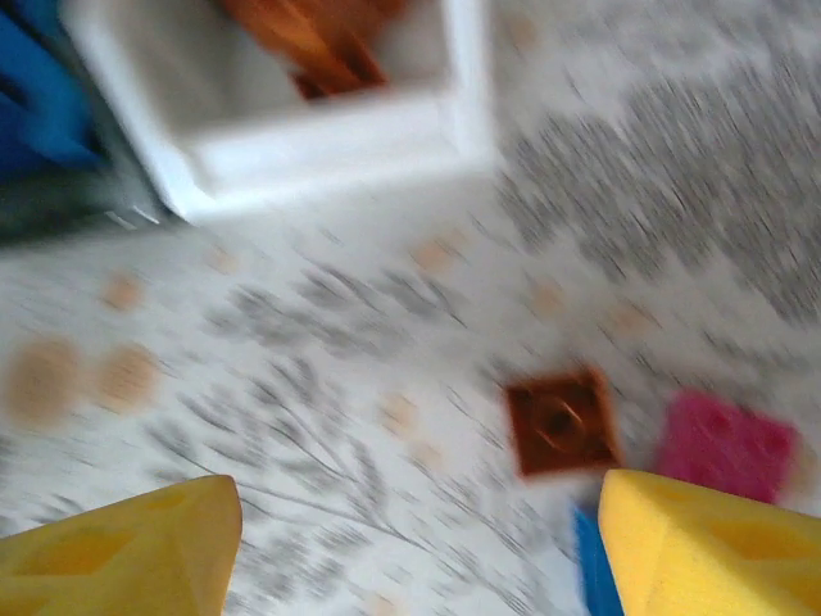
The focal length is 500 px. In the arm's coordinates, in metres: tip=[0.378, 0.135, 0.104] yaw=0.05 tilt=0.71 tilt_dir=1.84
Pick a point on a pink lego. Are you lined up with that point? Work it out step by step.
Pink lego: at (731, 449)
Going straight down, the gripper lands at: (465, 469)
Error right in the image ≈ 0.081 m
Error up in the image ≈ 0.005 m
Image right, in the arm's axes = (cos(yaw), sin(yaw)) = (cos(0.05), sin(0.05)) = (0.999, 0.050)
Image up, in the arm's axes = (-sin(yaw), cos(yaw)) = (-0.050, 0.999)
Move = error right · image right + error up · image up = 0.081 · (0.999, 0.050) + 0.005 · (-0.050, 0.999) = (0.081, 0.009) m
Goal = tip + move = (0.378, 0.135) + (0.081, 0.009) = (0.459, 0.144) m
Length of the move = √(0.081² + 0.009²) = 0.081 m
Lined up (within 0.02 m)? 0.081 ≥ 0.02, so no
